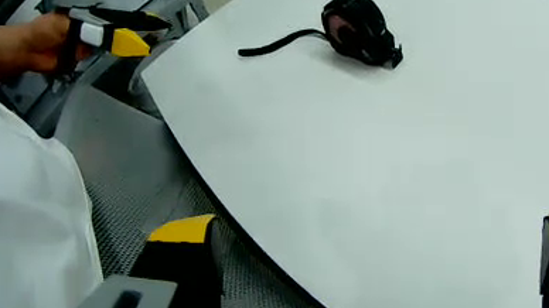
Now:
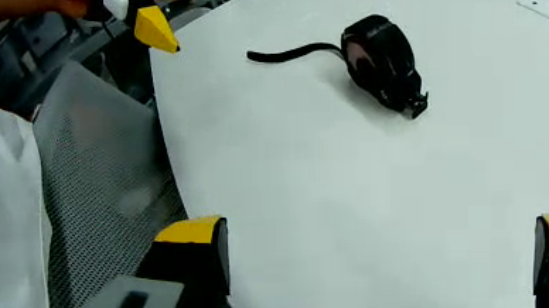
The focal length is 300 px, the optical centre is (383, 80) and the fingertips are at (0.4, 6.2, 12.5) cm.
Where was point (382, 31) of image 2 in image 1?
[356, 1]
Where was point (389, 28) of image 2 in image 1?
out of view
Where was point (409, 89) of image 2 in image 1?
[385, 46]
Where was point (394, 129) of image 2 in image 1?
[378, 80]
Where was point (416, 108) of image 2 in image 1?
[394, 59]
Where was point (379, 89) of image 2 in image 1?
[361, 50]
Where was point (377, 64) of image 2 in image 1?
[356, 28]
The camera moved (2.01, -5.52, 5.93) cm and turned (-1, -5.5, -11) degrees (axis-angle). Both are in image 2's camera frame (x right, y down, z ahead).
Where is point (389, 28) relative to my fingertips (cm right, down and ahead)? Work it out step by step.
Match in image 1: out of view, so can't triangulate
Depth ≈ 29.6 cm
Right of the camera = (x - centre x) × depth / focal length = (389 - 383) × 29.6 / 300 = 0.6 cm
Down from the camera = (y - centre y) × depth / focal length = (28 - 80) × 29.6 / 300 = -5.1 cm
Offset = (right, down, depth) - fingertips = (0.6, -5.1, 29.6) - (0.4, 6.2, 12.5) = (0.2, -11.3, 17.1) cm
Between the fingers? no
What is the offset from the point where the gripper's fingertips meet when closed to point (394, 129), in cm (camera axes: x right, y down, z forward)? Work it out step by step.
Match in image 1: (378, 80)
Lens distortion: small
Without the rotation = (378, 80) rotated by (1, 5.5, 11) degrees = (407, 77)
Shift in y = 77 - 129 = -52 px
Pixels from centre = 77 - 80 = -3 px
Depth = (focal length × move down - pixels from centre × move ahead) / shift = (300 × (-5.52) - (-3) × 5.93) / (-52) = (-1656 - (-17.79)) / (-52) = -1638.21 / (-52) = 31.5 cm
Right of the camera = (x - centre x) × depth / focal length = (394 - 383) × 31.5 / 300 = 1.2 cm
Down from the camera = (y - centre y) × depth / focal length = (129 - 80) × 31.5 / 300 = 5.1 cm
Offset = (right, down, depth) - fingertips = (1.2, 5.1, 31.5) - (0.4, 6.2, 12.5) = (0.8, -1.1, 19.0) cm
Between the fingers? no
